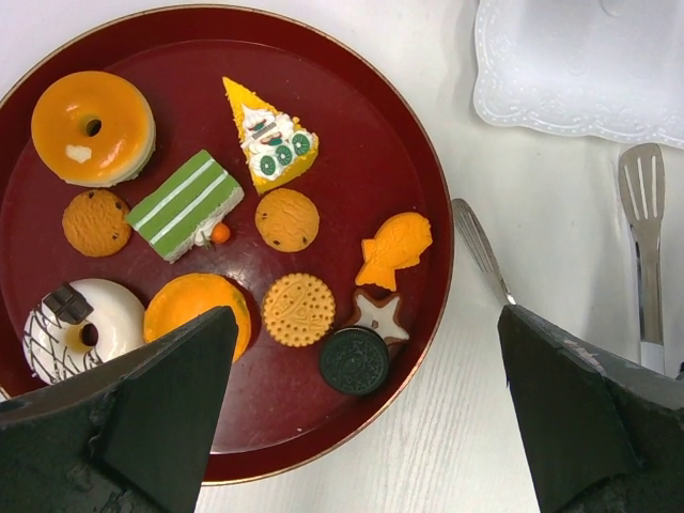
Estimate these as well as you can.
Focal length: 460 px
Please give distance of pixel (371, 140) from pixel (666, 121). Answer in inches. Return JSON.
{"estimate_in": 9.4}
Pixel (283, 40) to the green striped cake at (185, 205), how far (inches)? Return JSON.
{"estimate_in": 5.3}
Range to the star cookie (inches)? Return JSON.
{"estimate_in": 12.0}
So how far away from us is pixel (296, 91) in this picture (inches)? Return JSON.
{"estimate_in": 12.8}
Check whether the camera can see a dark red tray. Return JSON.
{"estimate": true}
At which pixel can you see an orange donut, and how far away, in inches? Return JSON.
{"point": [92, 126], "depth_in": 11.5}
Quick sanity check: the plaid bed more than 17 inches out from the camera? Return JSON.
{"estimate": null}
